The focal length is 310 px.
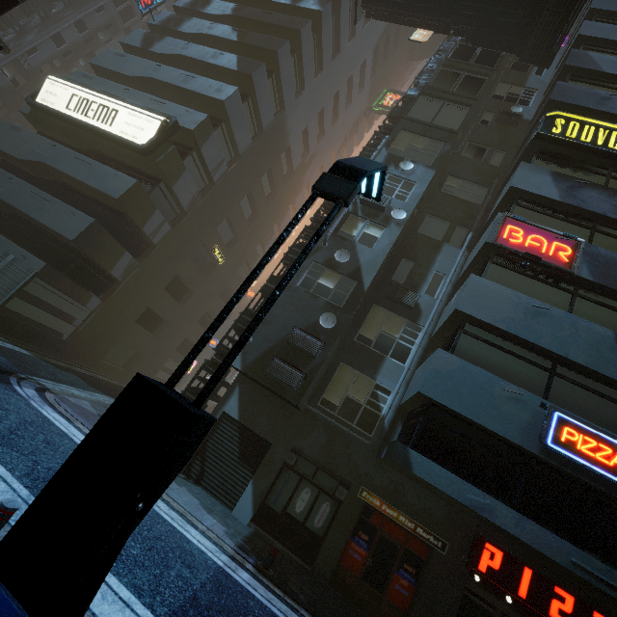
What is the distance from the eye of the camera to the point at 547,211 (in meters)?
11.7

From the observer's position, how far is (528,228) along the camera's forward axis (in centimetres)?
1094

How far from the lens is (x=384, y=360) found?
12.3m

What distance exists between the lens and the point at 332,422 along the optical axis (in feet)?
36.1

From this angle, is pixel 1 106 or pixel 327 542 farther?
pixel 1 106

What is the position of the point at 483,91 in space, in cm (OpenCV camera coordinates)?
(965, -1199, 1702)

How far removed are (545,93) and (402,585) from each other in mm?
24335

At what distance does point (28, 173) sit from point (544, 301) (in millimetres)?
28057

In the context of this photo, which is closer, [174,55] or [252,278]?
[252,278]

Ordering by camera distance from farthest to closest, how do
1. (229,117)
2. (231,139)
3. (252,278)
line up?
(231,139), (229,117), (252,278)

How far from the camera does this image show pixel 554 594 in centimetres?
880

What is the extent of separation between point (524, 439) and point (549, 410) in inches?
41.7

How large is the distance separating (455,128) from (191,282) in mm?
19860

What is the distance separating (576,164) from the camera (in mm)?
12570

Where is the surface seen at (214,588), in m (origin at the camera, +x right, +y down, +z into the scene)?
(-1.89, 5.64, 6.21)

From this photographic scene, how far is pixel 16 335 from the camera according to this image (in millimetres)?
14484

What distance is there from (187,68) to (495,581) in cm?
3197

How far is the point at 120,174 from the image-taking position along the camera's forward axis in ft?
54.5

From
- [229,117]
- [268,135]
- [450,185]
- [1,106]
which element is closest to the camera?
[450,185]

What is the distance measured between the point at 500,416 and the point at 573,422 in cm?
175

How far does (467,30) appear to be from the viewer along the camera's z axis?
17625mm

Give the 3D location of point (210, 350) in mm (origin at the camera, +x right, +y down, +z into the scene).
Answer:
(-13084, 5607, 41250)

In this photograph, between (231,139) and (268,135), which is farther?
(268,135)
